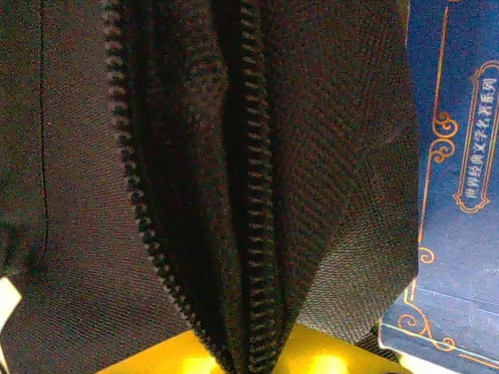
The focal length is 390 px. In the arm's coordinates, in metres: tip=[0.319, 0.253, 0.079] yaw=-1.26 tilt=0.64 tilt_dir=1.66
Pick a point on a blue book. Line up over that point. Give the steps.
Blue book: at (491, 141)
Spot straight below the gripper: (311, 276)
Error right in the image: about 0.039 m
Error up in the image: about 0.041 m
Image right, in the arm's axes = (cos(yaw), sin(yaw)) = (cos(-1.26), sin(-1.26)) = (0.306, -0.952)
Image up, in the arm's axes = (-sin(yaw), cos(yaw)) = (0.952, 0.306)
Move = error right * image right + error up * image up = 0.039 * (0.306, -0.952) + 0.041 * (0.952, 0.306) = (0.051, -0.025) m
Target = tip + move = (0.319, 0.253) + (0.051, -0.025) = (0.370, 0.228) m
Length of the move = sqrt(0.051^2 + (-0.025)^2) = 0.057 m
Lined up before the move (within 0.02 m)? 0.057 >= 0.02, so no
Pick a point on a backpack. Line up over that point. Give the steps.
Backpack: at (70, 241)
Spot straight below the gripper: (311, 276)
Error right in the image: about -0.147 m
Error up in the image: about -0.028 m, ignoring height (the point only appears above the landing spot because of the viewpoint)
Image right, in the arm's axes = (cos(yaw), sin(yaw)) = (cos(-1.26), sin(-1.26)) = (0.306, -0.952)
Image up, in the arm's axes = (-sin(yaw), cos(yaw)) = (0.952, 0.306)
Move = error right * image right + error up * image up = -0.147 * (0.306, -0.952) + (-0.028) * (0.952, 0.306) = (-0.072, 0.131) m
Target = tip + move = (0.319, 0.253) + (-0.072, 0.131) = (0.247, 0.384) m
Length of the move = sqrt((-0.072)^2 + 0.131^2) = 0.149 m
Lined up before the move (within 0.02 m)? 0.149 >= 0.02, so no
